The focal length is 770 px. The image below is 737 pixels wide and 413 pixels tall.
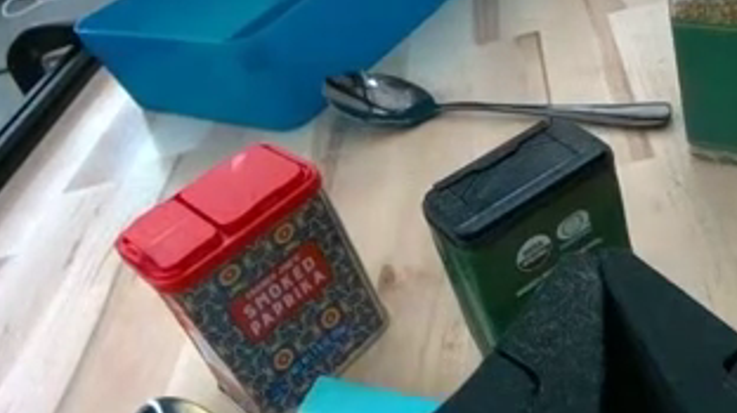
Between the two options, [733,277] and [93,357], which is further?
[93,357]

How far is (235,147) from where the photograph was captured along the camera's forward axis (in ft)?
1.57

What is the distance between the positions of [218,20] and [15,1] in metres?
3.35

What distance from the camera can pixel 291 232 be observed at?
27.7cm

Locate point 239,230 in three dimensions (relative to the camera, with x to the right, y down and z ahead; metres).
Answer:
(-0.041, 0.007, 0.267)

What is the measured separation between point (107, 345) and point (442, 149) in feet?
0.60

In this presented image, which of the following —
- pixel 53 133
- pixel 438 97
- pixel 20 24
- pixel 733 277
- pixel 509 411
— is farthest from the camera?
pixel 20 24

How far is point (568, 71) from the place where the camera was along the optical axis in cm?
42.4

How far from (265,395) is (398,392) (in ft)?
0.15

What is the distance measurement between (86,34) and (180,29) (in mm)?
100

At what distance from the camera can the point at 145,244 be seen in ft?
0.90

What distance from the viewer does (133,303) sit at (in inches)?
15.58

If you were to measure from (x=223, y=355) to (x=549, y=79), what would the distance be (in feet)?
0.79

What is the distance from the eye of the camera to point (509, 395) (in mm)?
65

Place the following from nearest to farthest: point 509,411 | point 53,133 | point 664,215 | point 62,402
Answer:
point 509,411
point 664,215
point 62,402
point 53,133

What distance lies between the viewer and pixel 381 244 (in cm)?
36.6

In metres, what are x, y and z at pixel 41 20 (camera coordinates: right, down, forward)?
(-1.262, -0.743, 3.257)

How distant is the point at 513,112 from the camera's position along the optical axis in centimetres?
40.5

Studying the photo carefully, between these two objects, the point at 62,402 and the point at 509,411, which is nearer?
the point at 509,411

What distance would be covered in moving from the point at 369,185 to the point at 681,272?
0.577 ft

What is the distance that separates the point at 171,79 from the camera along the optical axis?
500 mm

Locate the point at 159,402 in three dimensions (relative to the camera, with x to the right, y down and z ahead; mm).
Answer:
(-72, 69, 297)
